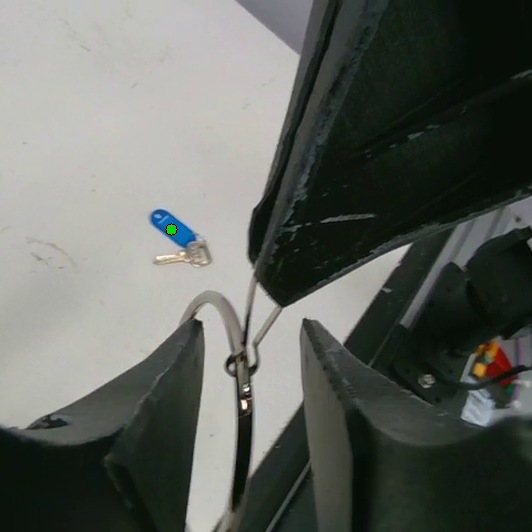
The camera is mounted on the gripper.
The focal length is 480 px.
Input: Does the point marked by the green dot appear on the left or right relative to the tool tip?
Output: left
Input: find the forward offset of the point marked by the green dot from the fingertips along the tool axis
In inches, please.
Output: 8.9
